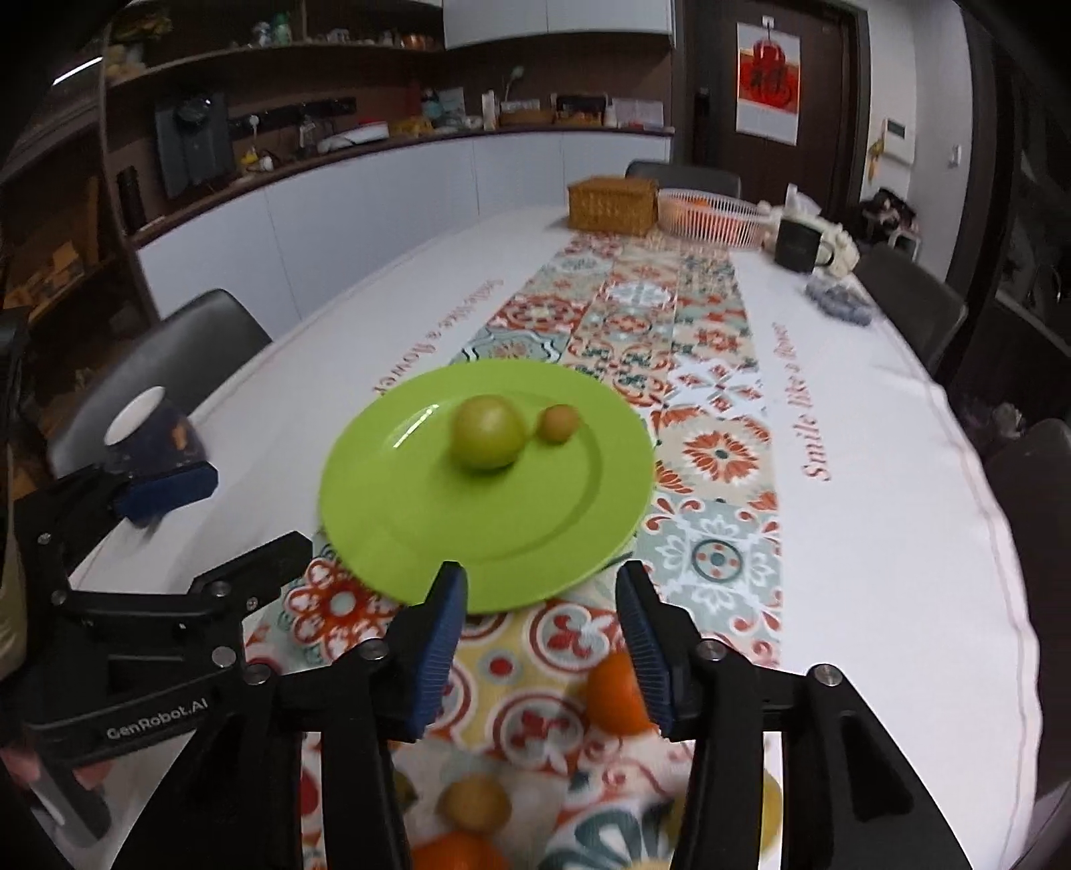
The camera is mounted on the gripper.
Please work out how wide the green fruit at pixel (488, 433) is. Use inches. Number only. 1.9
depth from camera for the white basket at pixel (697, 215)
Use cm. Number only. 65.1
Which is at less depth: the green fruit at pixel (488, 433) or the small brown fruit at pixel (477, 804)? small brown fruit
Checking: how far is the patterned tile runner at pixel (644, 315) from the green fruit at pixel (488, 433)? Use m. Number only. 0.288
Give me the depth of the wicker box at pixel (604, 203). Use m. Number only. 0.663
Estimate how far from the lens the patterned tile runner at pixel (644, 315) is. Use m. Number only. 0.438
